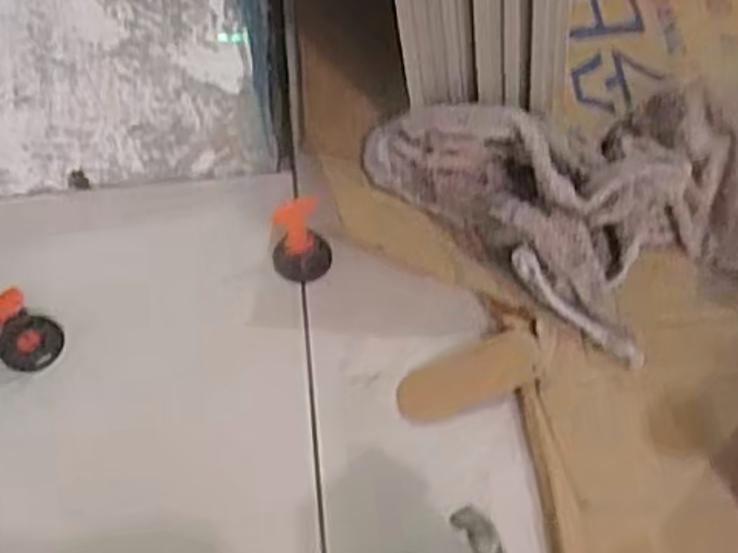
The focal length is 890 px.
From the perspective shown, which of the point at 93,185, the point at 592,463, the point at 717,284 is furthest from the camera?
the point at 93,185

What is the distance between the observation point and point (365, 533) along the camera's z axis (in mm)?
430

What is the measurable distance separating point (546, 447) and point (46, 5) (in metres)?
0.32

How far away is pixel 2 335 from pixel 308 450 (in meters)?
0.17

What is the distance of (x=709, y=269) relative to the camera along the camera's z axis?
48.9 cm

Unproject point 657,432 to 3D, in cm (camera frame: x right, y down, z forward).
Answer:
(14.7, 8.0, 44.3)

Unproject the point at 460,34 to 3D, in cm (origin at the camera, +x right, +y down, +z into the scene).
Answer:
(5.7, -14.8, 55.6)

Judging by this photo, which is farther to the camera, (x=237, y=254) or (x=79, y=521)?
(x=237, y=254)

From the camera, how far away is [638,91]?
0.53 m

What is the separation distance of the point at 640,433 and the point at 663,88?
0.679 ft

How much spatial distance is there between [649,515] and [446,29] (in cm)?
31.4

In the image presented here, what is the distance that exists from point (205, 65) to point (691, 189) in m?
0.27

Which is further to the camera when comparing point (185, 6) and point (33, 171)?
point (33, 171)

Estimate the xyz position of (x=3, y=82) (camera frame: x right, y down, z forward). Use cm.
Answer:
(-18.3, -9.7, 46.6)

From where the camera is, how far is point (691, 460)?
43.5 cm

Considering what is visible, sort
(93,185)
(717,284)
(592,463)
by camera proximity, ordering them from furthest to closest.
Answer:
(93,185) → (717,284) → (592,463)

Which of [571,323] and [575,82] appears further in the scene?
[575,82]

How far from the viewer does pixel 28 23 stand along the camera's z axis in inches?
17.15

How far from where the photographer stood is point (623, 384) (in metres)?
0.46

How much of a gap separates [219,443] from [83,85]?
0.20 meters

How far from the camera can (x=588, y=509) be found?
1.393ft

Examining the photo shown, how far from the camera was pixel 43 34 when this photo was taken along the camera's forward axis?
1.451 feet

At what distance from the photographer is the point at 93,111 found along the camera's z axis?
49.0cm
